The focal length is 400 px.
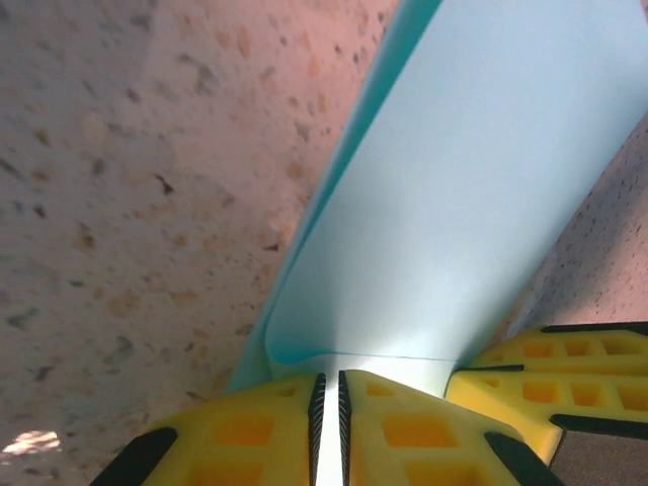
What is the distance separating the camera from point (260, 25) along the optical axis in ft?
0.17

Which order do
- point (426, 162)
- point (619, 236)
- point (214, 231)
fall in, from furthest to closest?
point (619, 236) > point (426, 162) > point (214, 231)

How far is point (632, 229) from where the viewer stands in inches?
6.98

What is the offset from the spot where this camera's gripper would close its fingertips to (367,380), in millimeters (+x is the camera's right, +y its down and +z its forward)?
(8, -6, -12)

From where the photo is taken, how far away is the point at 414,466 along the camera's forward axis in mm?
56

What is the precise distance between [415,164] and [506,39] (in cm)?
3.2

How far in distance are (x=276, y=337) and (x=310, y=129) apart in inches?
1.62

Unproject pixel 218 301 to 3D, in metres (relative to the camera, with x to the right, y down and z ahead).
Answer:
(-0.018, 0.010, 0.068)

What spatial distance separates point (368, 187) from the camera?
7.6 centimetres

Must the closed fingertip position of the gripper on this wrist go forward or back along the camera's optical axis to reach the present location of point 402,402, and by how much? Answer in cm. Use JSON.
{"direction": "back", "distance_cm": 2.1}

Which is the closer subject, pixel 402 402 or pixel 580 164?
pixel 402 402

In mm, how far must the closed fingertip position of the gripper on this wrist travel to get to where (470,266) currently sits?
51

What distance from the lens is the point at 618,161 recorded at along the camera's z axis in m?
0.14

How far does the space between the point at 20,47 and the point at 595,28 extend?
118 millimetres

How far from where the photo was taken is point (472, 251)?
107 millimetres

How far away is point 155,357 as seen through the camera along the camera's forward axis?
6.6 cm

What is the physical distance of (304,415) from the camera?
0.07m

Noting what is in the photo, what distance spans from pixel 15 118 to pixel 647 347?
0.16 meters

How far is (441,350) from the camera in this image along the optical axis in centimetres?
12.2

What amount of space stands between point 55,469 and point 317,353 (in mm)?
51

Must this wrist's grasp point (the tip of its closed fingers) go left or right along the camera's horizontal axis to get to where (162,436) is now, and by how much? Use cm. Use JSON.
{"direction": "left", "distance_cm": 2.6}

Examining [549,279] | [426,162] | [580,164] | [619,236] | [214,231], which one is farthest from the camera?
[619,236]

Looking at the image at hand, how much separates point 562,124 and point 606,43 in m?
0.02

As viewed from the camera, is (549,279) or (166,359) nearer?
(166,359)

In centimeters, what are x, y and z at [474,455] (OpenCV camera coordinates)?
(2.2, 3.1, 5.7)

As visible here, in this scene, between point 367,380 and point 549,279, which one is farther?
point 549,279

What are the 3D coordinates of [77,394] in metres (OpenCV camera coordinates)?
(-0.038, 0.024, 0.061)
